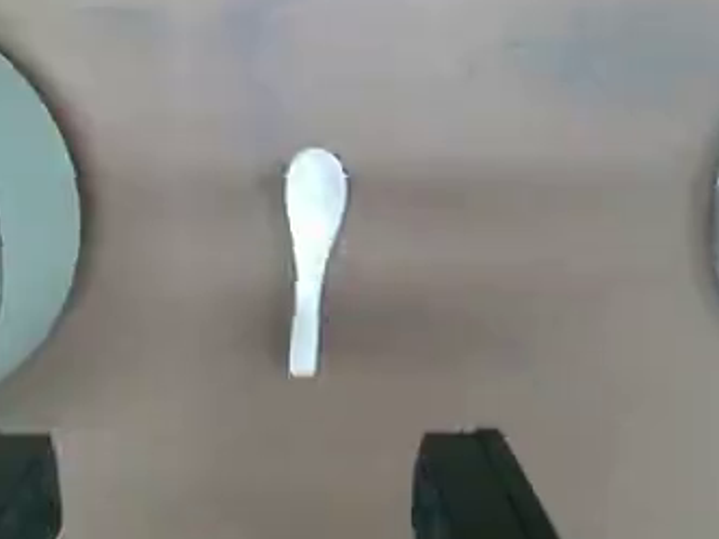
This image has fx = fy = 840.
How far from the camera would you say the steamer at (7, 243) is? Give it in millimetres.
Roughly 382 millimetres

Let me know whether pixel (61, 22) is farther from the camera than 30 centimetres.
Yes

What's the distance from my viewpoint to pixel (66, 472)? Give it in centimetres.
Roughly 55.9 centimetres

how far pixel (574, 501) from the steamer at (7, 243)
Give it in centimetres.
Roughly 39.0 centimetres

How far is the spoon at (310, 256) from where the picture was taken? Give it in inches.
Roughly 20.1 inches

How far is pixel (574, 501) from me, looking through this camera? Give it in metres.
Roughly 0.568 metres

